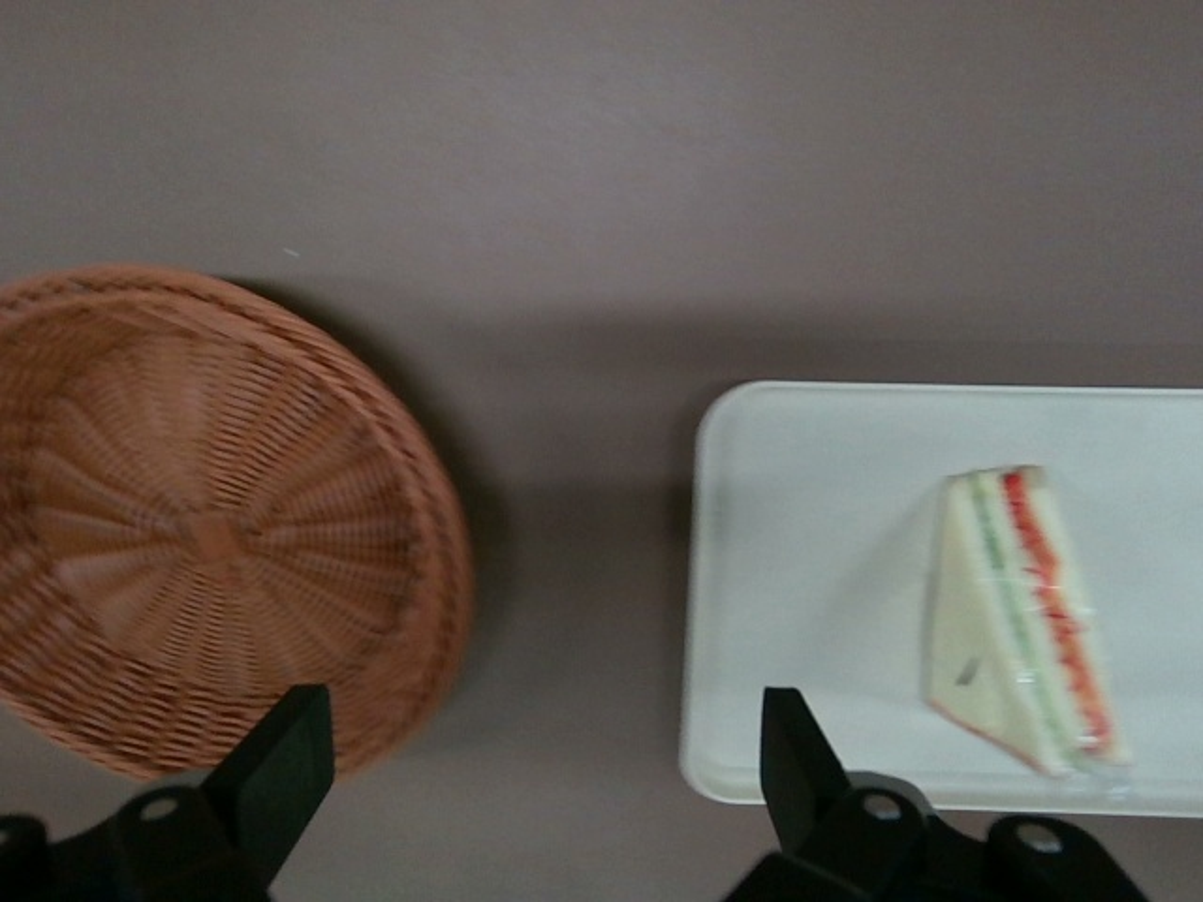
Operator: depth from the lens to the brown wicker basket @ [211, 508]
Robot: 398 millimetres
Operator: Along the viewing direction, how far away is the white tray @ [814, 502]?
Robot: 397 millimetres
